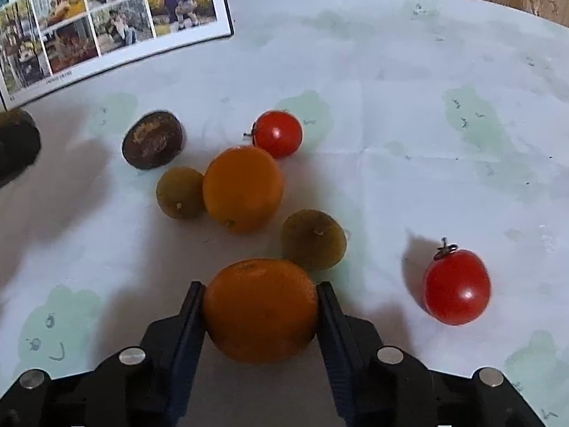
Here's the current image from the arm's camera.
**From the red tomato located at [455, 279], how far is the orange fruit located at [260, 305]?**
around 2.7 inches

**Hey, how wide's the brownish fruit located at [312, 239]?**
around 1.0 inches

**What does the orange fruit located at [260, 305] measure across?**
around 1.4 inches

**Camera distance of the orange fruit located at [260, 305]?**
around 4.0 inches

